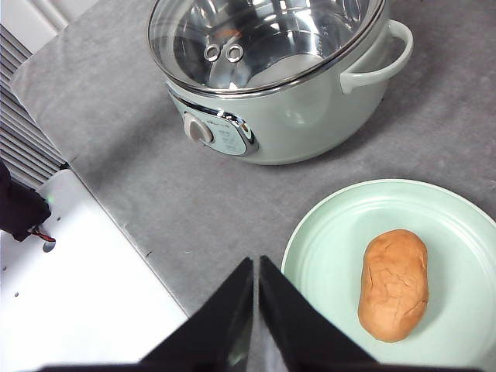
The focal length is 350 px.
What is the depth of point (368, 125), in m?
0.411
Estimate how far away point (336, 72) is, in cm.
30.3
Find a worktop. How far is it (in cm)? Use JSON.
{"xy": [117, 116], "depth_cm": 54.9}
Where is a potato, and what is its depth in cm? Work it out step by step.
Position in the image: (394, 284)
Edge pixels: (389, 342), (400, 229)
Size in the image = sqrt((400 - 389)^2 + (342 - 229)^2) = 114 px
True size ≈ 9.0 cm
Distance from the camera = focal length * true size / size in the image = 350 * 9.0 / 114 = 27.6 cm
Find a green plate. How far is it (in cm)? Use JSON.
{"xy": [333, 248], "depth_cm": 34.9}
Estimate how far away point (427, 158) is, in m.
0.372
